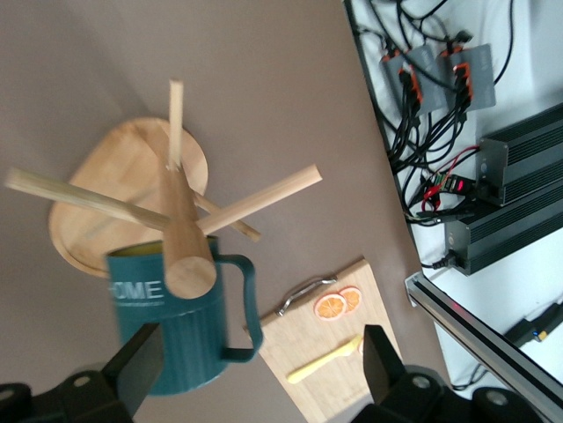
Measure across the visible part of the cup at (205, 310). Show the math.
True span ≈ 9.3 cm
Endpoints: (119, 326), (255, 301)
Span in pixels = √((255 − 119)² + (326 − 301)²) = 138 px
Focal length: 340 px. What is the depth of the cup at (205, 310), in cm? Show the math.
Depth = focal length × true span ÷ span in pixels = 340 × 9.3 ÷ 138 = 22.9 cm
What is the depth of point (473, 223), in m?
0.586
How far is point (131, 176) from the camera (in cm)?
40.3
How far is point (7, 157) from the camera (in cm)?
36.2
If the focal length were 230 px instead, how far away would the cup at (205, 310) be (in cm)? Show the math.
Depth = focal length × true span ÷ span in pixels = 230 × 9.3 ÷ 138 = 15.5 cm
